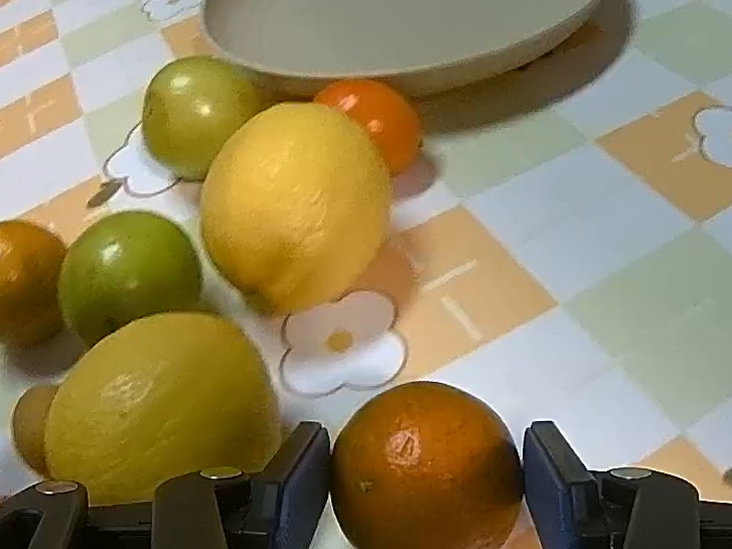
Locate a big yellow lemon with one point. [296, 206]
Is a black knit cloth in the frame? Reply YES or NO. NO
